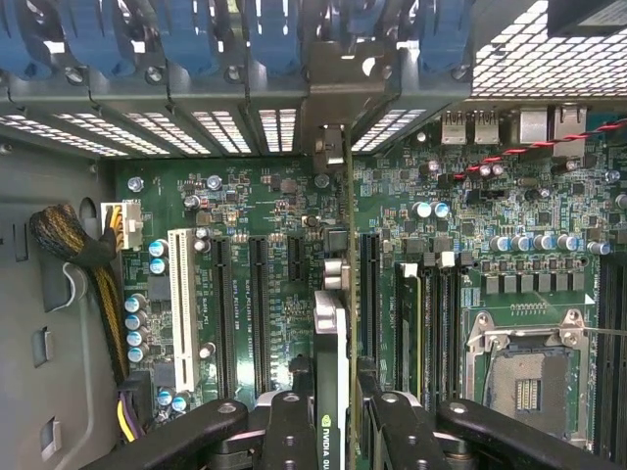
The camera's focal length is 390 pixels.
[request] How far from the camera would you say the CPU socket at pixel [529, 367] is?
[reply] 0.227 m or so.
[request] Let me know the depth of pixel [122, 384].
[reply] The depth is 0.200 m.
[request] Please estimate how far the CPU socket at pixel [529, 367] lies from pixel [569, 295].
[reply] About 0.049 m, straight-line.
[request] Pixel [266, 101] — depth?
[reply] The camera is 0.108 m from pixel [266, 101].
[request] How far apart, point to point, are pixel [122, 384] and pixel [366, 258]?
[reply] They're about 0.146 m apart.
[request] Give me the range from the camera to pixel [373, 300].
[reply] Around 0.215 m.
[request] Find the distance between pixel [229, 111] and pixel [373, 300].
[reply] Looks like 0.135 m.
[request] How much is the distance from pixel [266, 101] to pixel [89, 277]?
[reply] 0.138 m or so.
